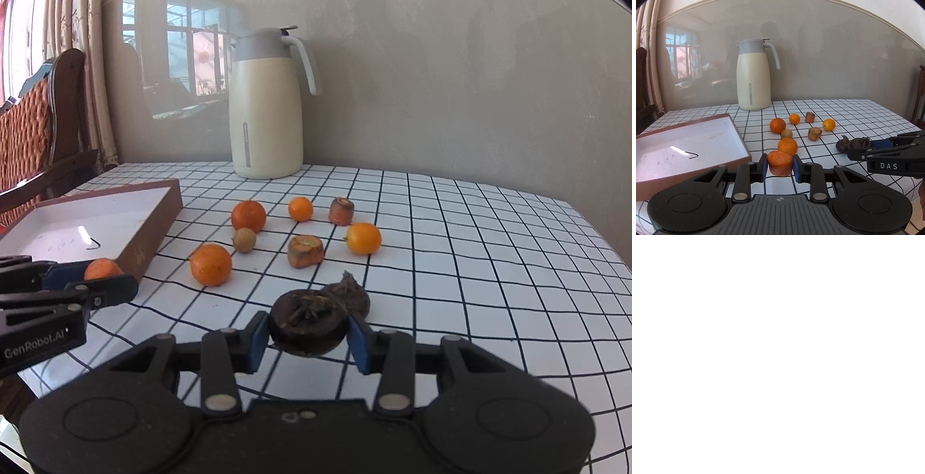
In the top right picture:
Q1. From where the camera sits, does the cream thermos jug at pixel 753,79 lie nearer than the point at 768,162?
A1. No.

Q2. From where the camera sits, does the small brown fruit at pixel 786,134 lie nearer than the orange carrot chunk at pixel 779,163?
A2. No.

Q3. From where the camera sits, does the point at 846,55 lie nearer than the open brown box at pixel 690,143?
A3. No.

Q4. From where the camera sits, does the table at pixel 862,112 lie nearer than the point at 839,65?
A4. Yes.

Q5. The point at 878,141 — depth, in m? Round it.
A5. Approximately 0.19 m.

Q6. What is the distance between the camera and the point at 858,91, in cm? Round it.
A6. Approximately 67 cm.

